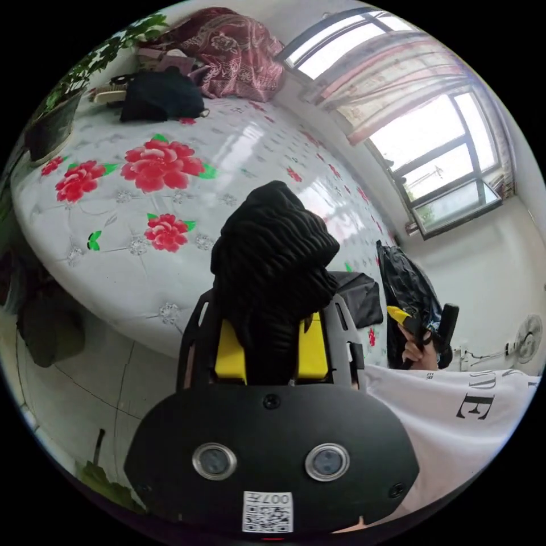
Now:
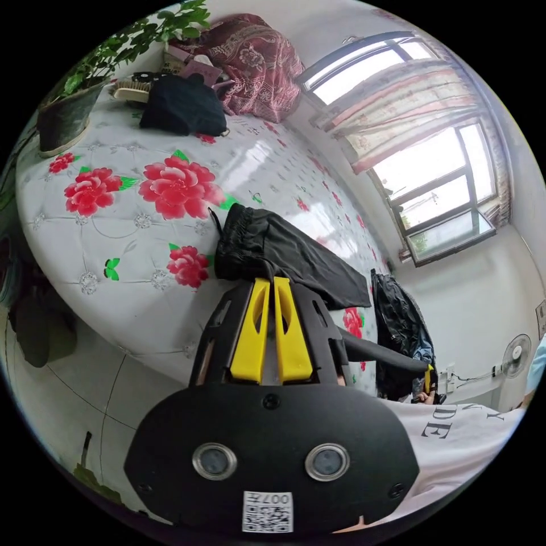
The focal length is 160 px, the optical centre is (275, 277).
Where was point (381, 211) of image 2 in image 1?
[384, 183]
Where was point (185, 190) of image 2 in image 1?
[164, 166]
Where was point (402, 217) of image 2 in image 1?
[406, 189]
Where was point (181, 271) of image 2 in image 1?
[158, 237]
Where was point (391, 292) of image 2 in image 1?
[398, 264]
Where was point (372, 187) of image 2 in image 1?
[371, 158]
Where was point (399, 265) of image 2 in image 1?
[406, 238]
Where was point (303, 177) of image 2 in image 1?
[294, 149]
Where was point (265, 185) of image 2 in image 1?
[250, 156]
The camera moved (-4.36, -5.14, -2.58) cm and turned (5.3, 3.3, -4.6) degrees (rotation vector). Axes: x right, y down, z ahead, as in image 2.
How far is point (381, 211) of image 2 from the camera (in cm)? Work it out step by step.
In image 1: (384, 183)
Lens distortion: too large to triangulate
Estimated depth ≈ 159.2 cm
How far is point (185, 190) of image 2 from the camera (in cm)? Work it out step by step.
In image 1: (164, 166)
Lens distortion: too large to triangulate
Estimated depth ≈ 28.0 cm
